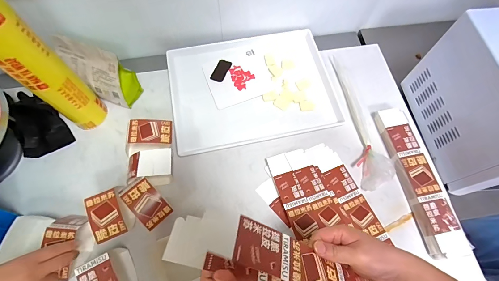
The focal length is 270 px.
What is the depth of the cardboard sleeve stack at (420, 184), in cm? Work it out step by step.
Edge pixels: (385, 109), (452, 256)
Physical span ≈ 37.5 cm
Span in pixels = √((452 - 385)² + (256 - 109)²) = 162 px
Distance = focal length × physical span / span in pixels = 270 × 37.5 / 162 = 62.5 cm
